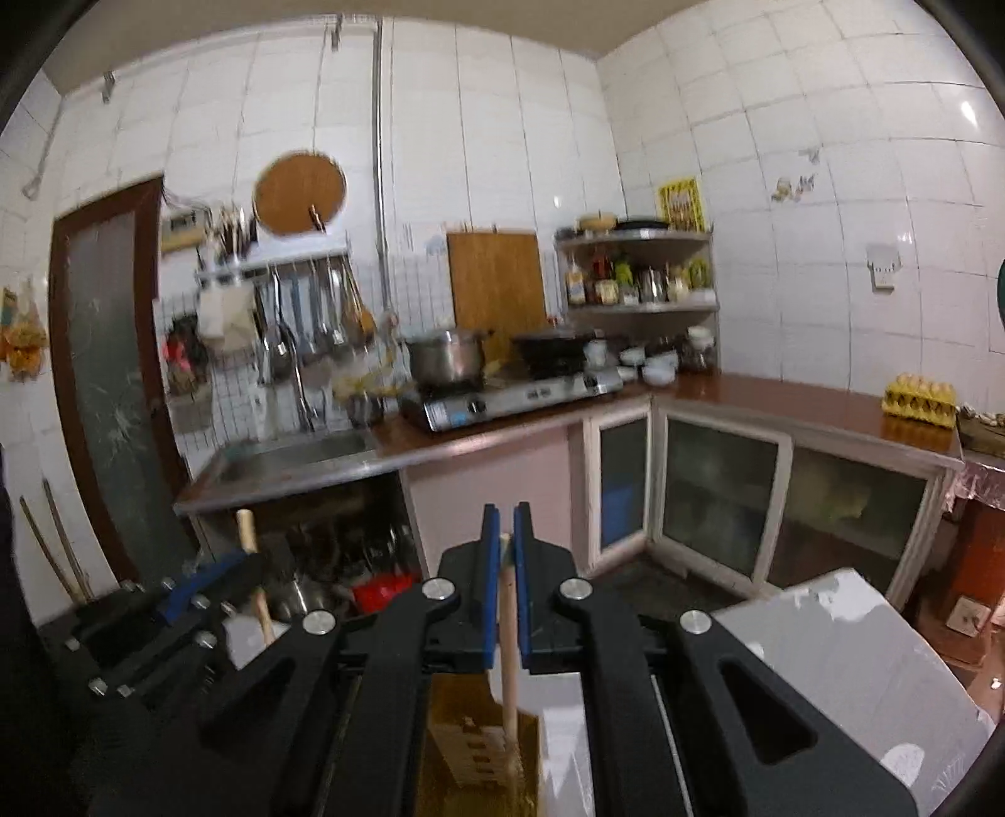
Query: Someone sharing the camera's viewpoint is told to glance toward the wooden handle seen at 245,520. With 12 o'clock straight ahead, should they glance nearer 3 o'clock or 9 o'clock?
Result: 9 o'clock.
Query: Reading the photo right to left like a line of Arabic text, do you come to the wooden handle seen at 245,520 before or after the photo's centre?
Result: After.
